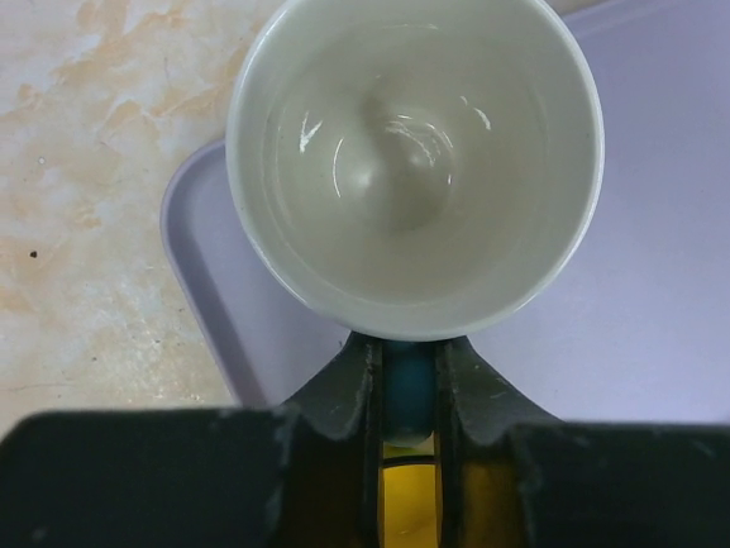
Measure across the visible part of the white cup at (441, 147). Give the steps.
Actual size ~ 8.2 cm
Endpoints: (227, 147), (602, 147)
Apparent size = 602 - 227 = 375 px
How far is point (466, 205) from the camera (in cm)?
16.3
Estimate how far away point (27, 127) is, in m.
0.189
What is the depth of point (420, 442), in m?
0.120
